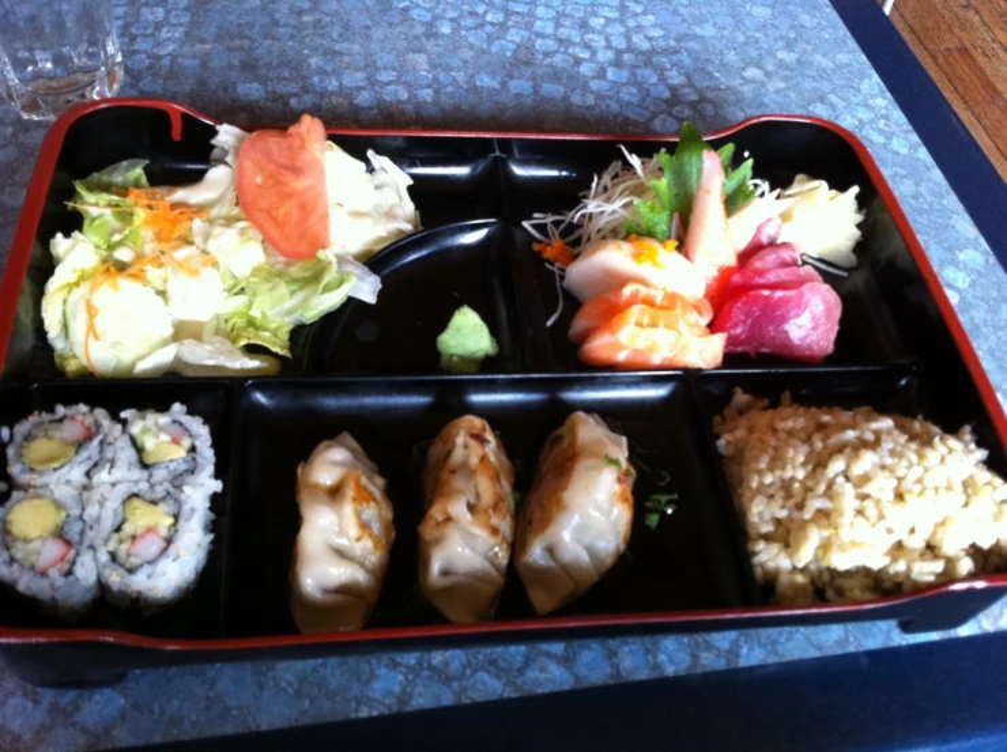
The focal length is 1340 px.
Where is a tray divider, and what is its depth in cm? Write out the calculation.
Pixel: (724, 486)
Endpoints: (689, 371), (757, 605)
Apparent span = sqrt((757 - 689)**2 + (605 - 371)**2) = 244 px
True span ~ 8.5 cm
Depth = focal length * true span / apparent span = 1340 * 8.5 / 244 = 46.7 cm
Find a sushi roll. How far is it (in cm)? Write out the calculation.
Pixel: (150, 540)
Endpoints: (127, 607), (169, 483)
Apparent span = sqrt((169 - 127)**2 + (607 - 483)**2) = 131 px
True span ~ 4.2 cm
Depth = focal length * true span / apparent span = 1340 * 4.2 / 131 = 43.0 cm
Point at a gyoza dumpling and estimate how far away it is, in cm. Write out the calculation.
Pixel: (466, 521)
Endpoints: (463, 622), (471, 415)
Apparent span = sqrt((471 - 463)**2 + (622 - 415)**2) = 207 px
True span ~ 6.8 cm
Depth = focal length * true span / apparent span = 1340 * 6.8 / 207 = 44.0 cm
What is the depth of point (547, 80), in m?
0.64
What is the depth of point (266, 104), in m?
0.61
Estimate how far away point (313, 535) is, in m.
0.44
